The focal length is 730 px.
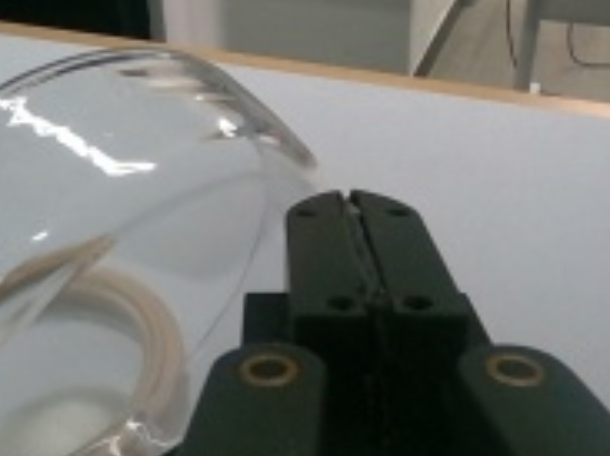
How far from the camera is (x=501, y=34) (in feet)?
7.57

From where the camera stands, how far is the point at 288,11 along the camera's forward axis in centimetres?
188.1

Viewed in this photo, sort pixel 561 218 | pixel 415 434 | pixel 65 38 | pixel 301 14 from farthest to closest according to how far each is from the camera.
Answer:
pixel 301 14 → pixel 65 38 → pixel 561 218 → pixel 415 434

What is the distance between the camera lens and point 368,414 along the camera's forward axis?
84 mm

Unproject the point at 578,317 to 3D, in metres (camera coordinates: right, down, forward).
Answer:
(0.117, 0.039, 0.316)

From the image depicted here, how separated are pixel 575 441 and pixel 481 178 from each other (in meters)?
0.36

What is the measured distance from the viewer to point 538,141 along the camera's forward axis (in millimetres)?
443

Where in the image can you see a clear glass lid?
(31, 311)

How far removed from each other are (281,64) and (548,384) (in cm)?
54.6

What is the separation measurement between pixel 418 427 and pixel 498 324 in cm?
24.1

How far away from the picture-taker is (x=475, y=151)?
1.426 ft

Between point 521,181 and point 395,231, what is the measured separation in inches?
12.44

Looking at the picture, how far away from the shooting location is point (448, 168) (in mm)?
421

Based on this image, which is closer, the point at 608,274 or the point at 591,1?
the point at 608,274

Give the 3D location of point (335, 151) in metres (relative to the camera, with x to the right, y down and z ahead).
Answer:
(0.018, -0.047, 0.439)

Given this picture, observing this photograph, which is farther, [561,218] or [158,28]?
[158,28]

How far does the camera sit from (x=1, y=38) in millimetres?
611

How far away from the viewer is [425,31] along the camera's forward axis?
2.00 m
